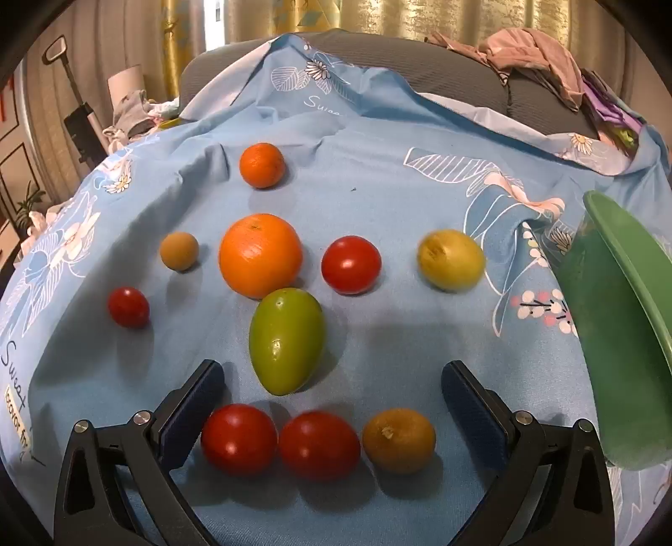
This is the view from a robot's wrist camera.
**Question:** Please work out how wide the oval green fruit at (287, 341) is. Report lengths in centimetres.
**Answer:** The oval green fruit at (287, 341): about 3.1 cm.

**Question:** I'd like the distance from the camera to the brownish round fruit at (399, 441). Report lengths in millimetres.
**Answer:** I'd say 74 mm.

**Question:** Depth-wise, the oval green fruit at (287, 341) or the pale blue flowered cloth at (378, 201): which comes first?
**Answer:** Closer: the oval green fruit

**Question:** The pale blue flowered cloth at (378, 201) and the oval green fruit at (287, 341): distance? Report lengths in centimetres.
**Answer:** Best guess: 15.5 cm.

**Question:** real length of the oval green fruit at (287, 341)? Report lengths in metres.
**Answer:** Somewhere around 0.045 m.

